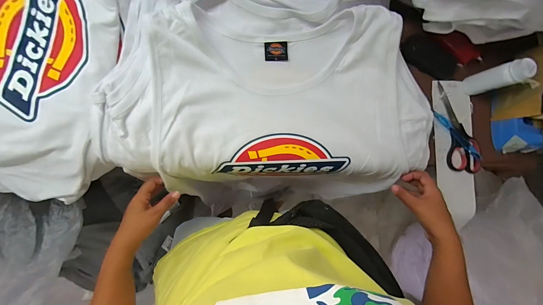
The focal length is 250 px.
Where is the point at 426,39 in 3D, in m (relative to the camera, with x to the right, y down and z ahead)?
(0.292, -0.215, 0.479)

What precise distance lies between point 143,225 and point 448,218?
1.648ft

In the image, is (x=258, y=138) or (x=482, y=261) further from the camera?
(x=482, y=261)

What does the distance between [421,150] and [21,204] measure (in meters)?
0.800

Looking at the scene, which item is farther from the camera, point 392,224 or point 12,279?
point 392,224

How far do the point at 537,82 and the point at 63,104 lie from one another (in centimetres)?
77.4

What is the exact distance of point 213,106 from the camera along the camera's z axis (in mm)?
414

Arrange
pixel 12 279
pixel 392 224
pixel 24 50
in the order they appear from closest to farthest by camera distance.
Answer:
1. pixel 24 50
2. pixel 12 279
3. pixel 392 224

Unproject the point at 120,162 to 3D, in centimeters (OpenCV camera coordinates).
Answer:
(-24.7, 1.7, 40.8)

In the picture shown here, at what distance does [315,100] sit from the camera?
1.500ft

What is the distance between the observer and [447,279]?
37.9cm

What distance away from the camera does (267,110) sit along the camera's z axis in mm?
441

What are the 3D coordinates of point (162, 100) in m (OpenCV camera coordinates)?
(-0.171, -0.082, 0.393)

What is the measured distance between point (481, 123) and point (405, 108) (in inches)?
7.48

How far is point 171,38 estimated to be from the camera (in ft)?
1.272

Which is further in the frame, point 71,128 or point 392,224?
point 392,224

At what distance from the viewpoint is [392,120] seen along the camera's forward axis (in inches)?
17.85

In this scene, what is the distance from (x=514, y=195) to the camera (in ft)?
2.871

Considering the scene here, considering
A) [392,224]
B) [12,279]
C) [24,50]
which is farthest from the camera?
[392,224]

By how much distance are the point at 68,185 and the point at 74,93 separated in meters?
0.147

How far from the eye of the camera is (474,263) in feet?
3.003

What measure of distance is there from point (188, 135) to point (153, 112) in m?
0.062

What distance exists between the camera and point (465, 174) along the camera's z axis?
50.2cm
